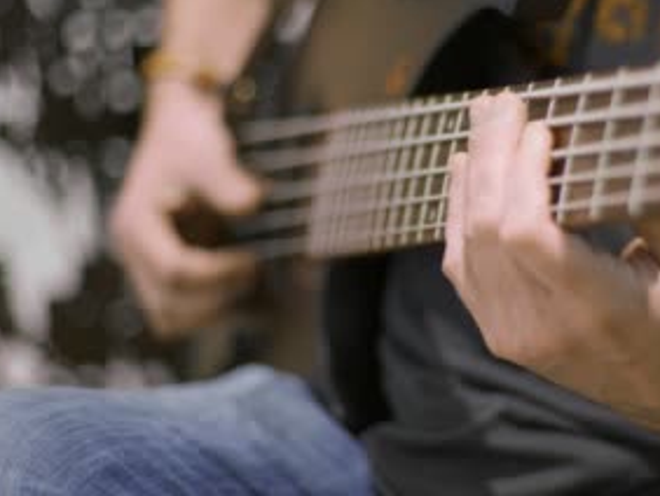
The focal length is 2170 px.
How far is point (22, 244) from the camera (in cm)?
185.1
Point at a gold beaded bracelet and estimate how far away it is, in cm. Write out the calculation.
Location: (179, 71)
Edges: (143, 62), (223, 83)
Apparent span = √((223 - 143)² + (83 - 62)²) = 83 px
Actual span ≈ 5.8 cm
Distance = focal length · actual span / apparent span = 2170 · 5.8 / 83 = 151.6 cm
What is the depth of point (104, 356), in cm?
185.0
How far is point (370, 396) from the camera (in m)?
1.299
